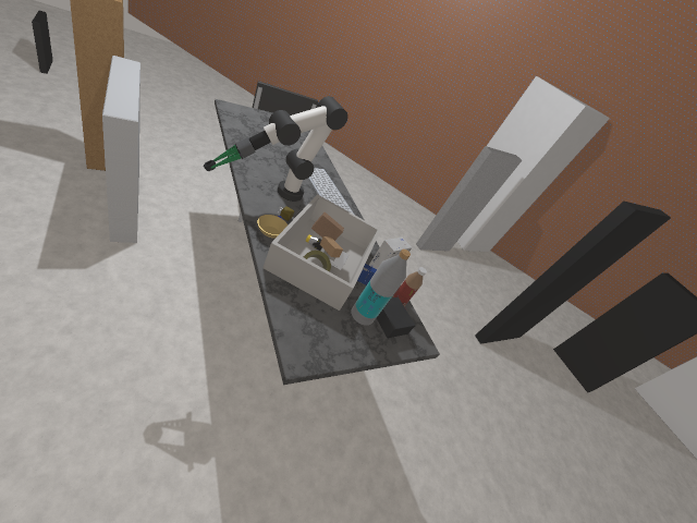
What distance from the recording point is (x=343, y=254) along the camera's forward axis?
126.4 cm

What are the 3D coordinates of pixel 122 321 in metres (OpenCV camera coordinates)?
(-1.091, 0.292, 1.662)

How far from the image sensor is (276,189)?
1539 mm

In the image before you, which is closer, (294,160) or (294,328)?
(294,328)

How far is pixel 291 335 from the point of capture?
1.032 meters

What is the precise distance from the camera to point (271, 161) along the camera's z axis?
5.540 feet

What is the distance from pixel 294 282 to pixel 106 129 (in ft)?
3.802

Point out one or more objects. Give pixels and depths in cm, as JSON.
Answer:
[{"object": "box", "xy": [394, 319], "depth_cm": 117.2}, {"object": "bottle", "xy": [410, 286], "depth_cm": 124.3}]

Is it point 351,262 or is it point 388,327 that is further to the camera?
point 351,262

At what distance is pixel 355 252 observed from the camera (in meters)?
1.439

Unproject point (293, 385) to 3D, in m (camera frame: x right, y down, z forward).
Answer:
(-0.285, 0.640, 1.781)

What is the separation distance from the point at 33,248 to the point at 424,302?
2409mm

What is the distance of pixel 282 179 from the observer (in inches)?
63.66

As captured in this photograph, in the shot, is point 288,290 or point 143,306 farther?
point 143,306

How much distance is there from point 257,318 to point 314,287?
95.2cm

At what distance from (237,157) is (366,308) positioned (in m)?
0.706

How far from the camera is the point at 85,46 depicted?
181.5 cm

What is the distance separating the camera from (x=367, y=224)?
1.408 m
